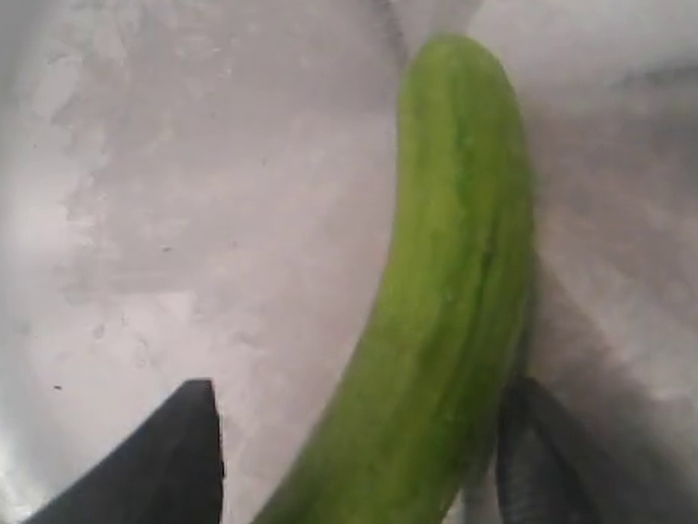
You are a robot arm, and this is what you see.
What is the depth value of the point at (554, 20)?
Close to 15.3 centimeters.
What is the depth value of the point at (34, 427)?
Close to 16.9 centimeters.
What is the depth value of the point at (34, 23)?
Close to 20.1 centimeters.
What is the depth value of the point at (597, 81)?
Close to 14.7 centimeters.
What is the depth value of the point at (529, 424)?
Close to 10.0 centimeters.
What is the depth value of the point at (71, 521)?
Close to 7.8 centimeters.
